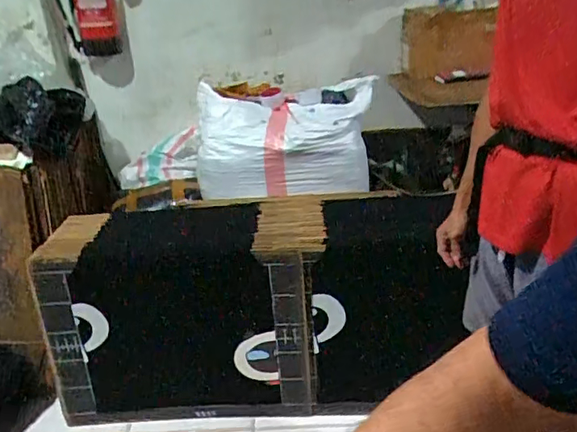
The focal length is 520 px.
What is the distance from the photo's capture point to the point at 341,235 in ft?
5.022

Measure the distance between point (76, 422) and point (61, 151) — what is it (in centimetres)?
93.7

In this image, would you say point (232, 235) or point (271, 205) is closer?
point (232, 235)

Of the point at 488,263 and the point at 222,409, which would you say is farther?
the point at 222,409

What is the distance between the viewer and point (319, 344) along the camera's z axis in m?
1.593

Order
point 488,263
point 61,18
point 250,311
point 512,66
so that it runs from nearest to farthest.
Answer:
1. point 512,66
2. point 488,263
3. point 250,311
4. point 61,18

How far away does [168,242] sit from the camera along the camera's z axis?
154.4cm

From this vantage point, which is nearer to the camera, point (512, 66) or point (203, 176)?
point (512, 66)

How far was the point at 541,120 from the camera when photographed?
0.949 meters

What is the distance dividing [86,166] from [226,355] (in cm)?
101.0

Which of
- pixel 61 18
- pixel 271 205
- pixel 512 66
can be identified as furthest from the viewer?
pixel 61 18

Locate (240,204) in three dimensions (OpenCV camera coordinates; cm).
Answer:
(-16.2, -4.0, 174.9)

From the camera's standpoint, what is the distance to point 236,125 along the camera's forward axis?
67.18 inches

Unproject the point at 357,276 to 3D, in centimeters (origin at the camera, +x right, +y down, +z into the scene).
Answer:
(20.8, 18.4, 156.1)

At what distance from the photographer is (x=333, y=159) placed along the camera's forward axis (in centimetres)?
171.4

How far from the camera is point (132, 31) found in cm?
232.4

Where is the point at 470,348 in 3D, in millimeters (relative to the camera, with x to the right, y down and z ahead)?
(126, 92, 359)

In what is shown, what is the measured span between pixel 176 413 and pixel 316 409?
1.488ft

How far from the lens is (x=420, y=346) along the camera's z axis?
1.692m

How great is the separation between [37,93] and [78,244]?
1.851 feet

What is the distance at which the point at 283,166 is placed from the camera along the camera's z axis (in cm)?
170.1

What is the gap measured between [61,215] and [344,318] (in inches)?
43.75

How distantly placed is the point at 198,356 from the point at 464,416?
132.5 cm
